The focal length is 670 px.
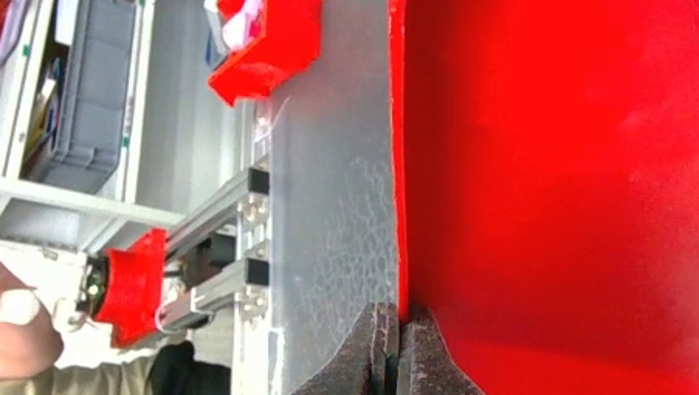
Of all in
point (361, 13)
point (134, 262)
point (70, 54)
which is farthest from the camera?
point (70, 54)

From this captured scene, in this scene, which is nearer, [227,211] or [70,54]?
[227,211]

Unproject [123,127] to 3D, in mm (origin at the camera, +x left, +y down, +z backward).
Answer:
(718, -221, -2271)

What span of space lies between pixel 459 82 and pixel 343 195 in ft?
2.01

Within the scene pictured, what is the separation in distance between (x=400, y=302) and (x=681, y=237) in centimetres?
5.7

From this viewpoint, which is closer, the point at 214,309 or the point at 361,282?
the point at 361,282

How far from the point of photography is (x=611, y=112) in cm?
9.8

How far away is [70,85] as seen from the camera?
223.3 centimetres

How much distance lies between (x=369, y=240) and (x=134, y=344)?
60.0 cm

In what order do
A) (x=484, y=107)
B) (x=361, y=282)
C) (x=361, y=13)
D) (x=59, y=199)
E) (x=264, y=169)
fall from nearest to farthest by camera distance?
(x=484, y=107) → (x=361, y=282) → (x=361, y=13) → (x=264, y=169) → (x=59, y=199)

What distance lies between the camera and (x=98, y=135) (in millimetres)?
2211

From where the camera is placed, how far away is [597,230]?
12.3 centimetres

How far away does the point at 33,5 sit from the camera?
7.690 ft

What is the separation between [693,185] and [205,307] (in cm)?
84.3

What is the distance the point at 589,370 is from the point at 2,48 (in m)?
2.78

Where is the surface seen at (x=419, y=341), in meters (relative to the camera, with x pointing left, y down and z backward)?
(-0.012, 0.024, -0.111)

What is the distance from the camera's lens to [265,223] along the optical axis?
2.779 ft

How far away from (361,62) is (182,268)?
0.48 metres

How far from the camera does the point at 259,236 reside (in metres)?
0.84

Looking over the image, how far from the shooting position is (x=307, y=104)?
82.0 cm

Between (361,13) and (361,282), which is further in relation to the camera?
(361,13)

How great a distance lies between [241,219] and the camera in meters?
0.88

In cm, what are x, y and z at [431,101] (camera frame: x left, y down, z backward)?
(-1.2, -1.4, -9.6)
